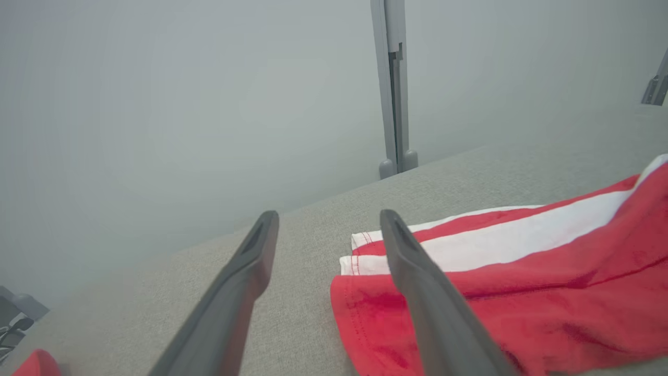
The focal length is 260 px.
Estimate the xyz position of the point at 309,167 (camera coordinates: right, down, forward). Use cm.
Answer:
(-6.0, -7.7, 60.4)

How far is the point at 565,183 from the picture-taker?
0.280m

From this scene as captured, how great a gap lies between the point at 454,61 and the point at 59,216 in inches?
35.67

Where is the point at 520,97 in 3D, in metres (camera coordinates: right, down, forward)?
(0.516, -0.287, 0.694)

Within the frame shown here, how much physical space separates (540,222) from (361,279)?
0.156 m

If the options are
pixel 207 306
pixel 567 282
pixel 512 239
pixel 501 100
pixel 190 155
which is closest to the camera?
pixel 207 306

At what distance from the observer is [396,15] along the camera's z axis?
50.8 centimetres

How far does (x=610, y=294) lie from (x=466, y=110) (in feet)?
2.044

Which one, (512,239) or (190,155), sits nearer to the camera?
(512,239)

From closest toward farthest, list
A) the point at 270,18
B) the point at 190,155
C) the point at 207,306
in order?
the point at 207,306 → the point at 270,18 → the point at 190,155

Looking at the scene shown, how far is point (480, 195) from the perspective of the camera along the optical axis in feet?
0.962

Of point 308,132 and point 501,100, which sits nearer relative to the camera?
point 308,132

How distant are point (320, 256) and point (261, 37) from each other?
41.3 cm

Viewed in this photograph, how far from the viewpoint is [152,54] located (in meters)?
0.413

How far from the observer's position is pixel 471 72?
0.615 m

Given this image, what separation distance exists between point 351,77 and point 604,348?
540 mm

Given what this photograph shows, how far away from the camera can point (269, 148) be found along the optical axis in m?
0.551

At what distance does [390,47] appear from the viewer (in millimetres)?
538

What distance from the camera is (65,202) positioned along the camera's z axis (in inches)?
18.61

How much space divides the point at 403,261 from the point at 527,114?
2.927ft

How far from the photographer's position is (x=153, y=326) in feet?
0.783

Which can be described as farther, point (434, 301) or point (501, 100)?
point (501, 100)

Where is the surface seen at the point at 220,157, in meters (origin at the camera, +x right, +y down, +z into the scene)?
(-0.236, -0.089, 0.529)
